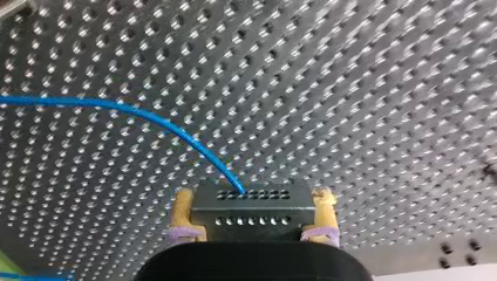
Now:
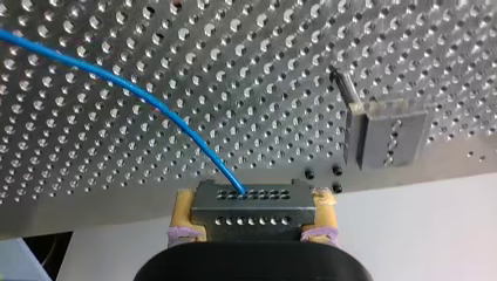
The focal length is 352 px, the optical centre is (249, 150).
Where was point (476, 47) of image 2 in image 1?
out of view
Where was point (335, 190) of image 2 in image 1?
[472, 262]
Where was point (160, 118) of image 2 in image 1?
hidden
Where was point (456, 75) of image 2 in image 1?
out of view
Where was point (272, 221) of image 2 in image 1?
moved
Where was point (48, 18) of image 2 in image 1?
[252, 136]
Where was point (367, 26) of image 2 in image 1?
out of view
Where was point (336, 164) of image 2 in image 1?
[476, 239]
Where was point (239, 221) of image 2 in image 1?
moved
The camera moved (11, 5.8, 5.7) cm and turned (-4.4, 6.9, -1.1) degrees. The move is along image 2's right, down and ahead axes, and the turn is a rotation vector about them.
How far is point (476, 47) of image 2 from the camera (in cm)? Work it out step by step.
Same point in image 1: out of view, so can't triangulate
Depth by eye ≈ 28.7 cm
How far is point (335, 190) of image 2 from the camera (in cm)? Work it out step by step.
Same point in image 1: (472, 262)
Lens distortion: small
With the camera's turn undone = (472, 262) rotated by (4.4, -6.9, 1.1) degrees = (411, 230)
Disparity in x = 411 - 335 = 76 px
Pixels from centre = 411 - 249 = 162 px
Depth = (focal length × move right - pixels from centre × move ahead) / disparity = (352 × 11 - 162 × 5.7) / 76 = (3872 - 923.4) / 76 = 2948.6 / 76 = 38.8 cm
